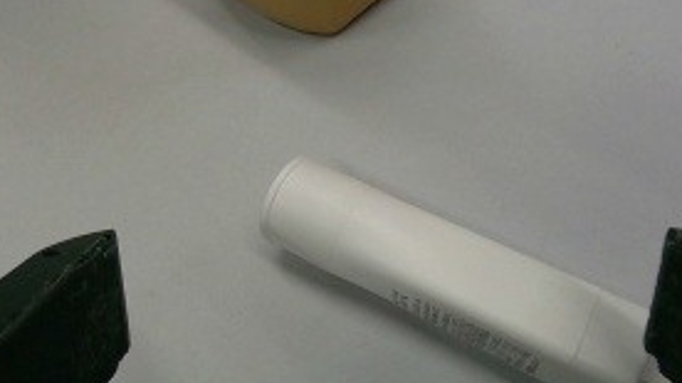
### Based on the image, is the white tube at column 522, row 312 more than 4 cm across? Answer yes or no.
no

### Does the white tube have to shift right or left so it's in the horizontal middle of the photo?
left

